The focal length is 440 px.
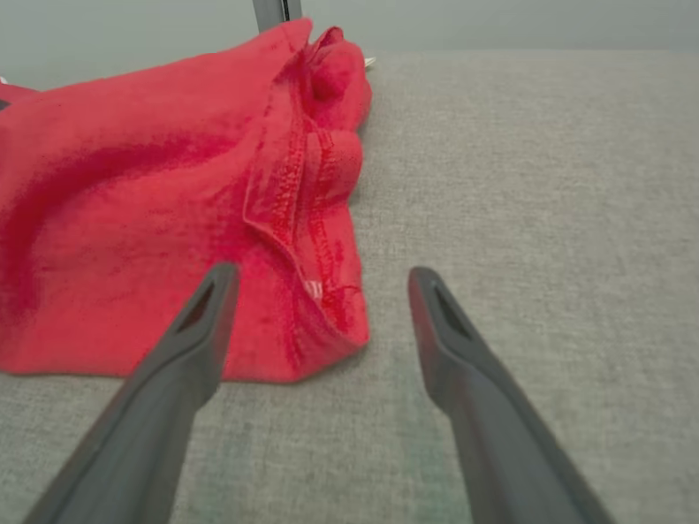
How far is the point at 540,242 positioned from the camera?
157 millimetres

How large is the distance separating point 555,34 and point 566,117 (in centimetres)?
40.2

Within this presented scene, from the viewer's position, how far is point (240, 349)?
0.128 metres

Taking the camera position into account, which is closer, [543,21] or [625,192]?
[625,192]

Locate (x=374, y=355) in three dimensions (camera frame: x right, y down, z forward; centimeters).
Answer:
(0.7, 2.8, 13.1)

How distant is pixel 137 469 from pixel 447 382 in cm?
5.5

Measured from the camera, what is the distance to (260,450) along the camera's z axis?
11.6 cm

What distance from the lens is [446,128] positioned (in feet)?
0.695

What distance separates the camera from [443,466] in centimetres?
11.2

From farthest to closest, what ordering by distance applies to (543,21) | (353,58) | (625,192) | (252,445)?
(543,21) > (353,58) > (625,192) > (252,445)

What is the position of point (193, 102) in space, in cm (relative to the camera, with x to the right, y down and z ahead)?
(-5.7, -5.9, 15.4)

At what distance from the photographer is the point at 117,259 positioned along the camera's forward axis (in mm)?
133

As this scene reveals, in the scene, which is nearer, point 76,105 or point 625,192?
point 76,105

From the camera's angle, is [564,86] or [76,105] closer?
[76,105]

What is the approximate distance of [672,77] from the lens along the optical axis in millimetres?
250

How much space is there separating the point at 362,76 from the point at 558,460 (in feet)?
0.592

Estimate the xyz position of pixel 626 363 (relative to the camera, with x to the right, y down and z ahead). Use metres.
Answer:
(0.079, 0.029, 0.126)

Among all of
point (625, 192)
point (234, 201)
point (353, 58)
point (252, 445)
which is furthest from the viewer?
point (353, 58)

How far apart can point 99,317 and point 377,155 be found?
0.428ft

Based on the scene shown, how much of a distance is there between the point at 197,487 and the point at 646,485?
11.2cm

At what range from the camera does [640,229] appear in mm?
161

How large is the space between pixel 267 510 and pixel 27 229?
0.352 feet

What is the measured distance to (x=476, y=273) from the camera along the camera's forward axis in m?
0.149
